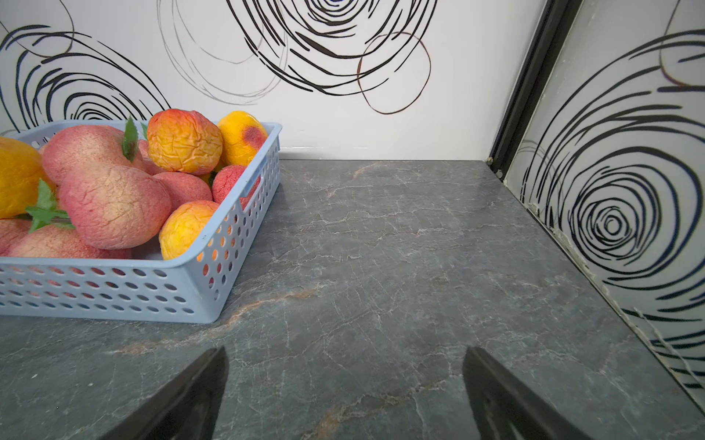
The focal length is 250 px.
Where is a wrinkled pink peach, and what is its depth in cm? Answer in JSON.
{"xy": [116, 202], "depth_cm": 18.5}
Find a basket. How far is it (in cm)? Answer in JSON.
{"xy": [179, 289], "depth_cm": 18.0}
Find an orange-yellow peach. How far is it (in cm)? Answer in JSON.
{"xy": [184, 138], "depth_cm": 24.9}
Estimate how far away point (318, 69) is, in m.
0.420
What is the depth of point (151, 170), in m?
0.281
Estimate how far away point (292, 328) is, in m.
0.213
